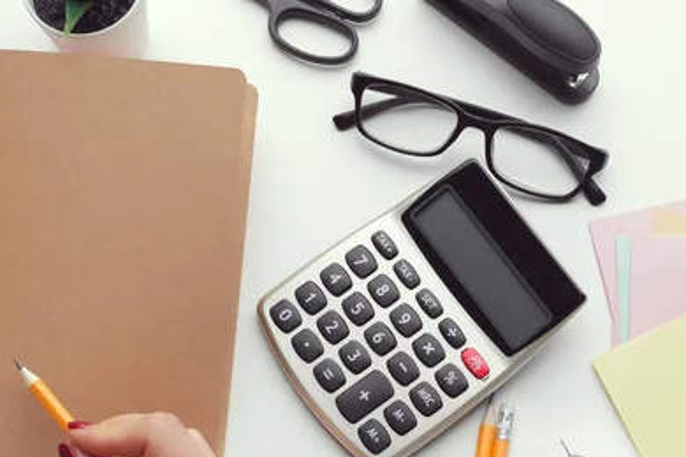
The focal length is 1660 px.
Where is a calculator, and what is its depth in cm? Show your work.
Location: (419, 315)
Endpoints: (303, 399), (532, 231)
Size in the image = √((532 − 303)² + (399 − 231)²) = 284 px
Physical size ≈ 12.9 cm
Distance = focal length × physical size ÷ size in the image = 1660 × 12.9 ÷ 284 = 75.4 cm
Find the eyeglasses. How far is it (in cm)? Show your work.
Location: (503, 139)
Endpoints: (352, 94), (602, 192)
Size in the image = √((602 − 352)² + (192 − 94)²) = 269 px
Physical size ≈ 12.8 cm
Distance = focal length × physical size ÷ size in the image = 1660 × 12.8 ÷ 269 = 79.0 cm
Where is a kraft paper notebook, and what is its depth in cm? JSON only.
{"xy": [90, 259], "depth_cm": 74.2}
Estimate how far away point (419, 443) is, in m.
0.746
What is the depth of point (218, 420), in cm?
74.2
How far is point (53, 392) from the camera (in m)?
0.737
